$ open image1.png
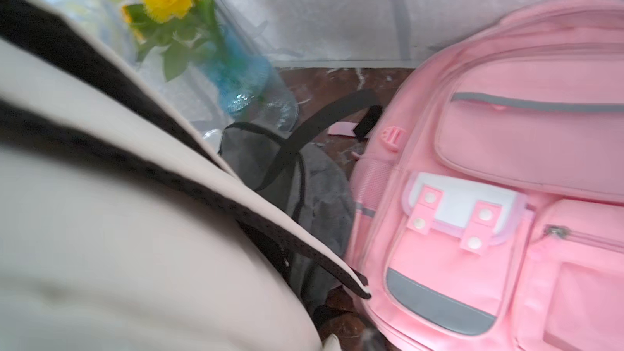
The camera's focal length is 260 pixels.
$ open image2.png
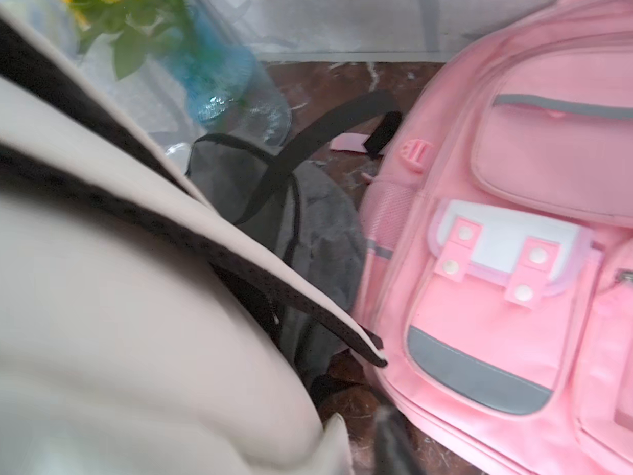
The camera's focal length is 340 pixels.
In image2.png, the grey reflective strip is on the right.
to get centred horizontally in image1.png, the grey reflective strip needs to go left.
